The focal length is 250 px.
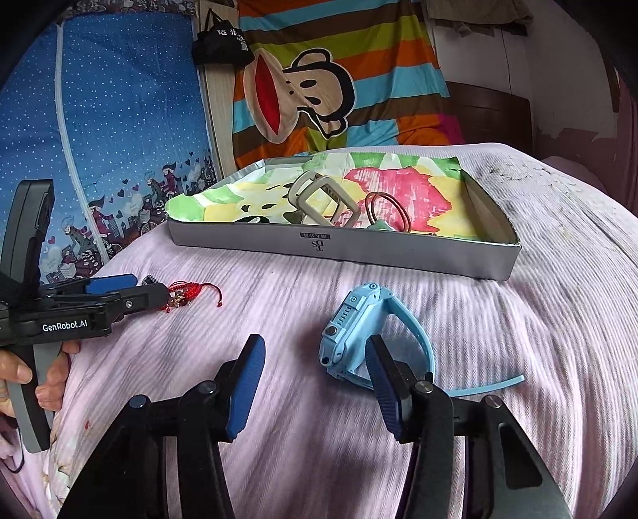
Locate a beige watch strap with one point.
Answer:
(327,200)

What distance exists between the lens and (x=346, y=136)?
3.781 feet

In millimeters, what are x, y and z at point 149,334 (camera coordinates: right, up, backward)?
(-123, -42, -149)

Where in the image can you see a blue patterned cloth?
(100, 140)

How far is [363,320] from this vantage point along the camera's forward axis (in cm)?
12.6

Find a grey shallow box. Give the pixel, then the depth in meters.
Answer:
[347,248], 0.183 meters

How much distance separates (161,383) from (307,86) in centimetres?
158.6

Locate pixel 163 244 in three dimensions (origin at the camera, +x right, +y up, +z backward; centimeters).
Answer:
(-17.8, 4.0, -24.6)

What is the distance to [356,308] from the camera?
12.6 centimetres

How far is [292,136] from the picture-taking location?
1.141 meters

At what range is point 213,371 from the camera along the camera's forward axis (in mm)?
125

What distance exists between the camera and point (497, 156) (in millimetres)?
321

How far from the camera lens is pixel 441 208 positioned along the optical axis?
25.8cm

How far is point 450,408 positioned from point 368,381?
0.057 meters

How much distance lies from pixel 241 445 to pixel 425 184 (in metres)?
0.356

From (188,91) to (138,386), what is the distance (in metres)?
1.268

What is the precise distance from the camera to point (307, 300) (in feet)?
0.561

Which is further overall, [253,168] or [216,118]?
[216,118]

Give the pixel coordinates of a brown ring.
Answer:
(389, 212)

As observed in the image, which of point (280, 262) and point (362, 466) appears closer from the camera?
point (362, 466)

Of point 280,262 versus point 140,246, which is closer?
point 280,262

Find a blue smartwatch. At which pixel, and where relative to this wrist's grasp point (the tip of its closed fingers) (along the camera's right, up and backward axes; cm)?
(351, 331), offset (1.8, 0.9, 0.7)

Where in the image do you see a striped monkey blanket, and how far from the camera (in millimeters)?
[339,80], 1115 millimeters
